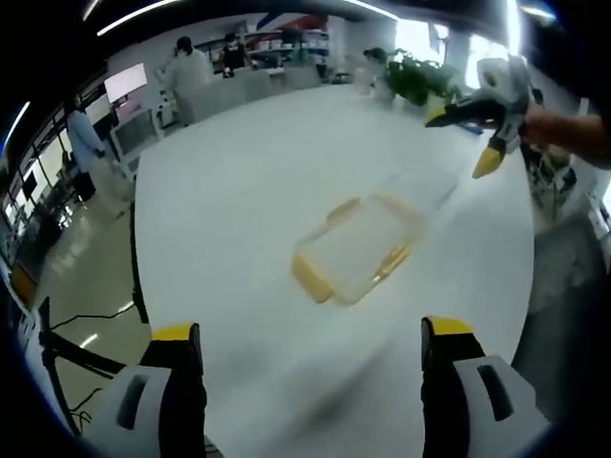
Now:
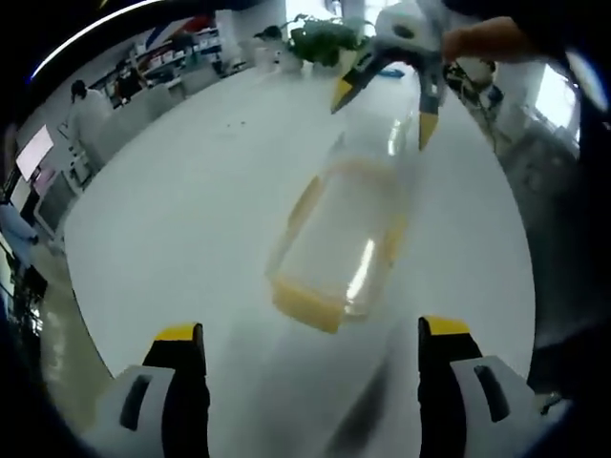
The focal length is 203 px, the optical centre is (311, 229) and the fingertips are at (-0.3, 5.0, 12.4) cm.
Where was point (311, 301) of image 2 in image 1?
[313, 273]
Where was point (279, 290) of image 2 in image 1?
[296, 260]
